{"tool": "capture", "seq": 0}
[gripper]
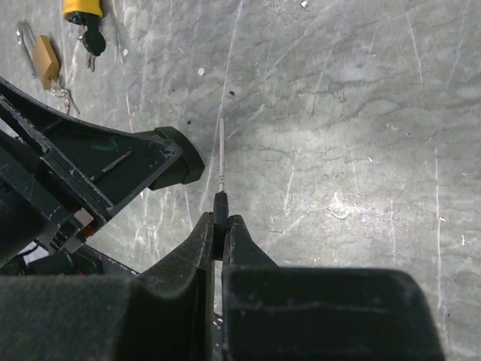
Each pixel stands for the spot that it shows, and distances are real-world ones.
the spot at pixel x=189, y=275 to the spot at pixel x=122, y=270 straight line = 16 inches.
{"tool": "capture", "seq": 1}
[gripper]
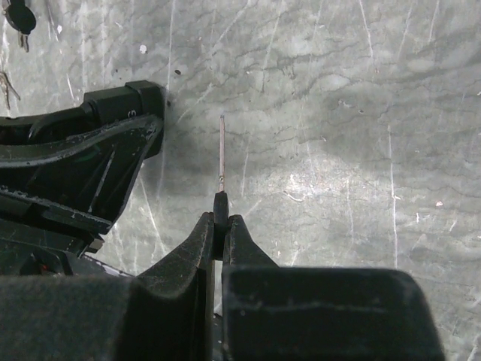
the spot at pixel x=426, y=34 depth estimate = 5 inches.
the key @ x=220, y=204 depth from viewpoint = 5 inches.
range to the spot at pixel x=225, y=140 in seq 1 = 9 inches.
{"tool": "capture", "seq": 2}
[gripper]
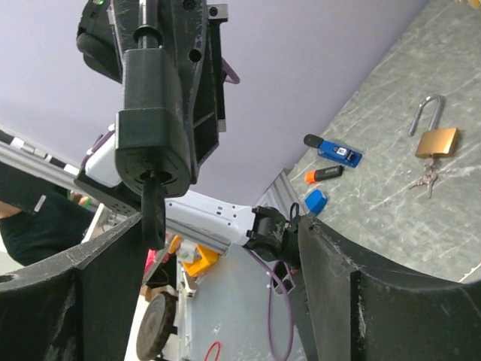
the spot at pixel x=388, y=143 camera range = 24 inches.
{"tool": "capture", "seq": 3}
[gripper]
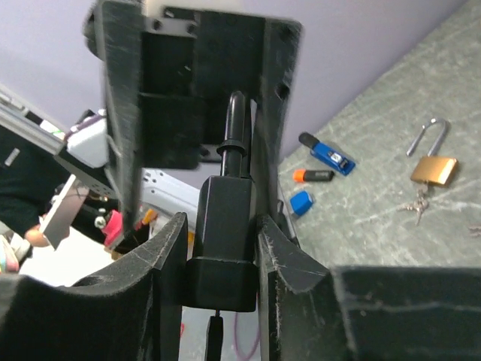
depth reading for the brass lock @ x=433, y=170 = 20 inches.
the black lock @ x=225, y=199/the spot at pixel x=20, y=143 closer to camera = The black lock @ x=225, y=199.
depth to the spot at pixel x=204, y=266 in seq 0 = 3 inches.
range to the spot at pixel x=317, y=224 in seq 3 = 26 inches.
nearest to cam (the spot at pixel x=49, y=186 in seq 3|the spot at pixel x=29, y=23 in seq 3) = The spot at pixel x=29, y=23 in seq 3.
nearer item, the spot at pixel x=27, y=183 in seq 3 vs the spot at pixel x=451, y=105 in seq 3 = The spot at pixel x=451, y=105 in seq 3.
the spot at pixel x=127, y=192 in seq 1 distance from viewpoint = 9 inches.
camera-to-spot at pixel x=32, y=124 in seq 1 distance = 8 inches.
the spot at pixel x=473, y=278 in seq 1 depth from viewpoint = 6 inches.
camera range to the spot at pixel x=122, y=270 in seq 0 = 17 inches.
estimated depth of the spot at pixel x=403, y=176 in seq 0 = 7 inches.
